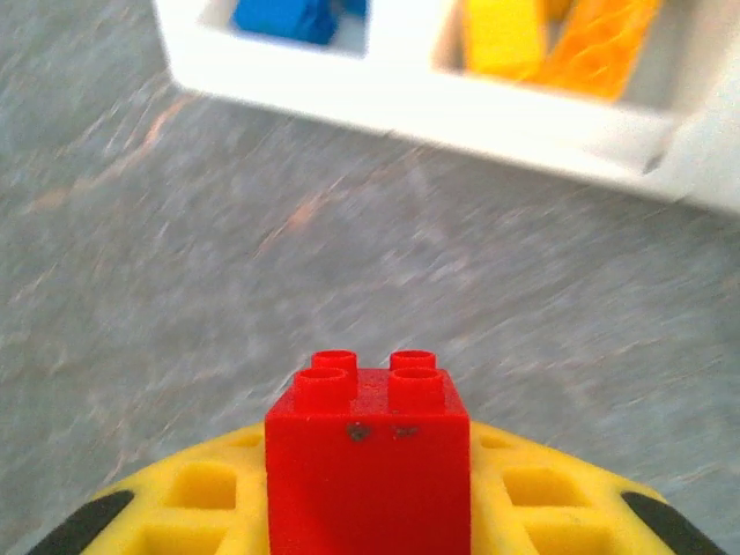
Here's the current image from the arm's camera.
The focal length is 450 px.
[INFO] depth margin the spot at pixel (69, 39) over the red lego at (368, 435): 234 millimeters
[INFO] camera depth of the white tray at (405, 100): 187 millimeters
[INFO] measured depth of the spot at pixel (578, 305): 194 millimeters
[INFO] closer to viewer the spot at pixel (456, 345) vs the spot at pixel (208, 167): the spot at pixel (456, 345)
